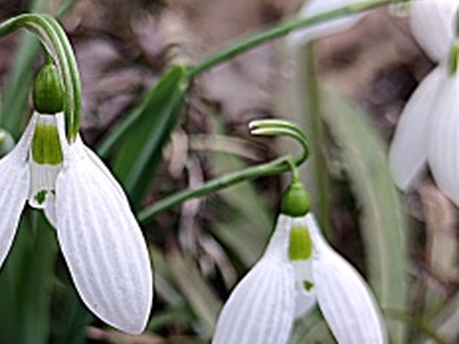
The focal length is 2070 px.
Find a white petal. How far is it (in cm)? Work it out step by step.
Pixel: (101, 242)
Opposite edges: (72, 143), (131, 331)
Size in the image = sqrt((131 - 72)^2 + (331 - 143)^2) = 197 px
Real size: about 2.3 cm
Distance from the camera = focal length * real size / size in the image = 2070 * 2.3 / 197 = 24.2 cm
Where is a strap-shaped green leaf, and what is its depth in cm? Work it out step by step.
Pixel: (372, 204)
Opposite edges: (335, 91), (402, 339)
Size in the image = sqrt((402 - 335)^2 + (339 - 91)^2) = 257 px
Real size: about 4.1 cm
Distance from the camera = focal length * real size / size in the image = 2070 * 4.1 / 257 = 33.0 cm
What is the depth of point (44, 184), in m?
0.243
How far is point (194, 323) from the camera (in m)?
0.317
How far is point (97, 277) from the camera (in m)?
0.238
